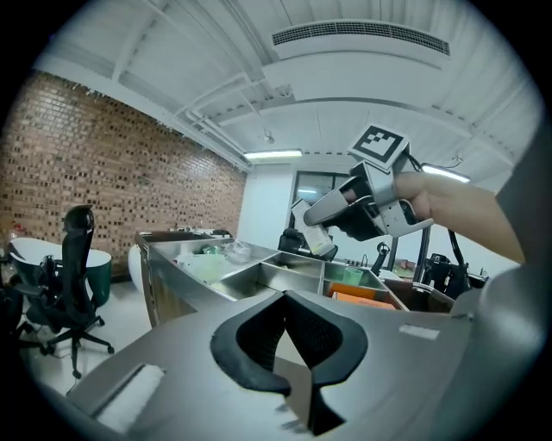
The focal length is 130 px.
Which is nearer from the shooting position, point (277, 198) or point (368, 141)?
point (368, 141)

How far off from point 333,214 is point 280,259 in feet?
1.552

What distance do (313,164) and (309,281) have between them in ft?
9.395

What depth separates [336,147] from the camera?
7.397 feet

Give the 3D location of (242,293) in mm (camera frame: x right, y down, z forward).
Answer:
(-97, 204, 331)

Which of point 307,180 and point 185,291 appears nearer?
point 185,291

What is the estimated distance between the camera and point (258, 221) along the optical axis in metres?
3.184

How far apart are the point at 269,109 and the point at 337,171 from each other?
2.050 metres

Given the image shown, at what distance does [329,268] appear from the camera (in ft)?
1.693

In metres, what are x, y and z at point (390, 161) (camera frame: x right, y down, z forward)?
(0.139, -0.074, 0.123)

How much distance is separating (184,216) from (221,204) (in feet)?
2.922

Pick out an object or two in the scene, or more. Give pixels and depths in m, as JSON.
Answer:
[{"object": "cart", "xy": [260, 280], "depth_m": 0.410}, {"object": "package", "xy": [318, 240], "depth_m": 0.198}]

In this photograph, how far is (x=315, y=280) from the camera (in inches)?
13.60

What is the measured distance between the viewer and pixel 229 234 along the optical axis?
2.533 metres

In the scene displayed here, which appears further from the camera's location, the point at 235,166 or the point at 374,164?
the point at 235,166

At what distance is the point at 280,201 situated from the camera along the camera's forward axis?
3.050 meters

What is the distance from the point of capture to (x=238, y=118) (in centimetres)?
164.0

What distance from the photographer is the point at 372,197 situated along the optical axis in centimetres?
15.1
